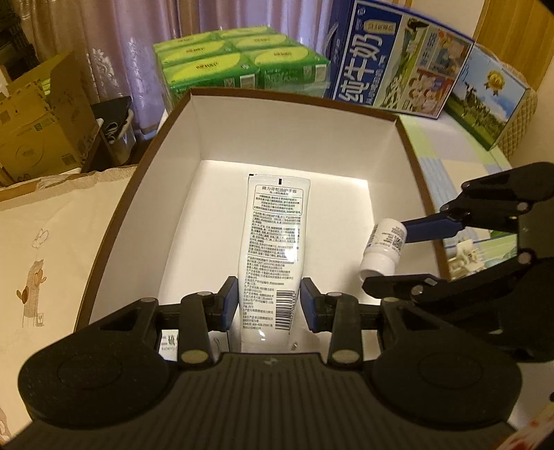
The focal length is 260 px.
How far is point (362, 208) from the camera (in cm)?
32.2
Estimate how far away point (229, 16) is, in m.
0.98
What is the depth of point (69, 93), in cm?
62.7
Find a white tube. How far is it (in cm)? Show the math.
Position in the image: (272, 247)
Edge pixels: (239, 261), (302, 268)
Size in the image = sqrt((302 - 239)^2 + (268 - 261)^2) = 63 px
Actual size: about 3.9 cm
Distance = focal length * actual size / size in the image = 260 * 3.9 / 63 = 16.1 cm
